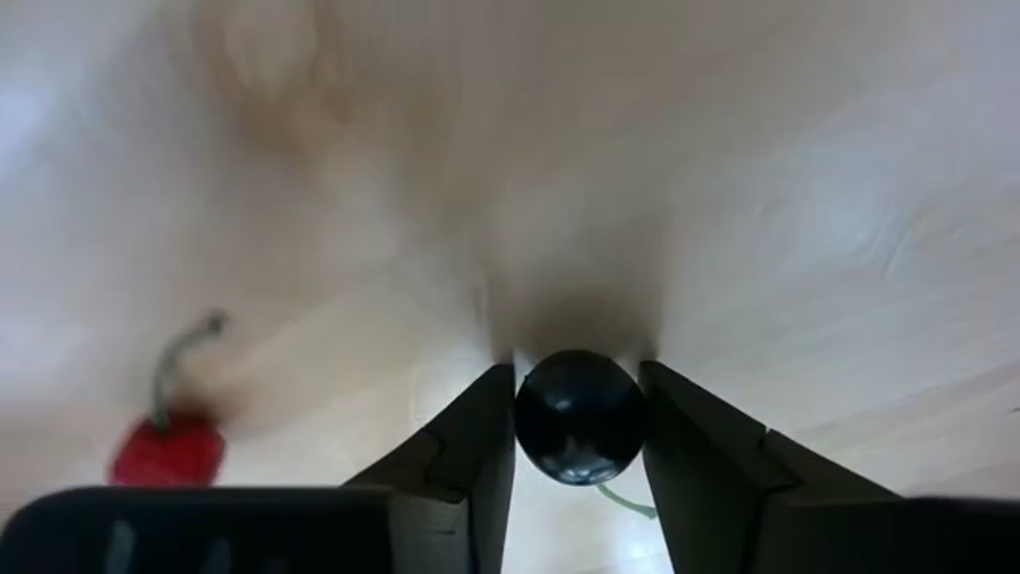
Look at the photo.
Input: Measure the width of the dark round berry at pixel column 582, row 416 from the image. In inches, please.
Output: Approximately 1.0in
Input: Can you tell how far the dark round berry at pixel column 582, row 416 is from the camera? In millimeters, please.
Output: Approximately 92mm
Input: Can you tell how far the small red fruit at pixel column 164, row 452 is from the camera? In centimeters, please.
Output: Approximately 10.8cm
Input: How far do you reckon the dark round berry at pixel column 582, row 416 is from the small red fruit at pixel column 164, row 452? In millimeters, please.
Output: Approximately 89mm
